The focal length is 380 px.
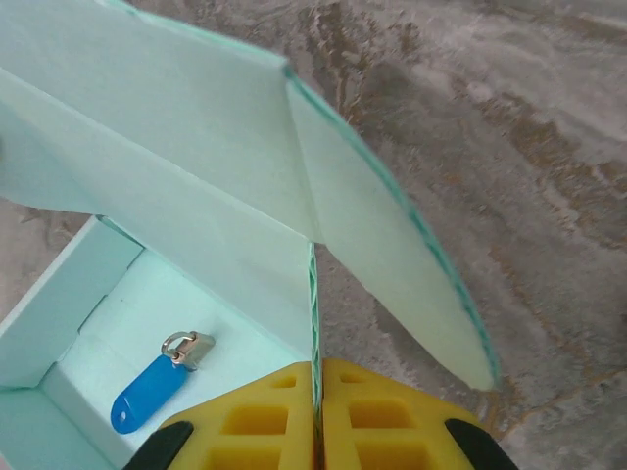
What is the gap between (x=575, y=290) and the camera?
0.182m

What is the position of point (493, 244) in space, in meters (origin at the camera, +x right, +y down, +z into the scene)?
(0.094, 0.005, 0.200)

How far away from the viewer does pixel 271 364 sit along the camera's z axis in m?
0.197

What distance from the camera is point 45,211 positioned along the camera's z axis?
0.935 feet

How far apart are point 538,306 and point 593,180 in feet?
0.253

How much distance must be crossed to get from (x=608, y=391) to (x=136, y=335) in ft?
0.773

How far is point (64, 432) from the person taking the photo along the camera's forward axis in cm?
19.6

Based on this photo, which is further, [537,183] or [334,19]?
[334,19]

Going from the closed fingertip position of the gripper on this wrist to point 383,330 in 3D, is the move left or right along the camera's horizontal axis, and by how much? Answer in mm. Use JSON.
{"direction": "right", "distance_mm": 34}

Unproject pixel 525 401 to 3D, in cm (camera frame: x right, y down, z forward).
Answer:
(9.4, 7.5, 17.0)

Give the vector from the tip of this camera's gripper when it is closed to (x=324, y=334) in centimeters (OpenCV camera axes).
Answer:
(0.4, 1.7, 10.9)

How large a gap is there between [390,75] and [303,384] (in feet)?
0.775

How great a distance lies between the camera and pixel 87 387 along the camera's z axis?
8.31 inches

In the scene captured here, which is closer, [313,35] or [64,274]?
[64,274]

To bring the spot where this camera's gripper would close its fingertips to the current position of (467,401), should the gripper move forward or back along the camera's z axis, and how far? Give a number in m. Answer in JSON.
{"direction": "forward", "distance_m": 0.082}

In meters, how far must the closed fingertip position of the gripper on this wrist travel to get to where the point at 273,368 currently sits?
0.110

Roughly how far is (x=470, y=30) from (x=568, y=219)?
14.8 cm

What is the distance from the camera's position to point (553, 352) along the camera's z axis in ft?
0.573

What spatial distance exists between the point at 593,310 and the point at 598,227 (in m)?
0.043

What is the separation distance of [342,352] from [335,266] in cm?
4.7

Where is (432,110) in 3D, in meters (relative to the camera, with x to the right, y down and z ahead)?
(0.074, -0.079, 0.241)

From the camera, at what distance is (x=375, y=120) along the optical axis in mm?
248

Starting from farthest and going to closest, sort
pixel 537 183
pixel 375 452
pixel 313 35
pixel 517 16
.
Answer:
pixel 313 35
pixel 517 16
pixel 537 183
pixel 375 452

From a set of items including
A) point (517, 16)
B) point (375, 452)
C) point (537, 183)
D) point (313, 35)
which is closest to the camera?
point (375, 452)

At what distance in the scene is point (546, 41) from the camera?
0.241 meters

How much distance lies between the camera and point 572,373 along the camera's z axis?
170 millimetres

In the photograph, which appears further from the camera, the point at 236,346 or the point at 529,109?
the point at 529,109
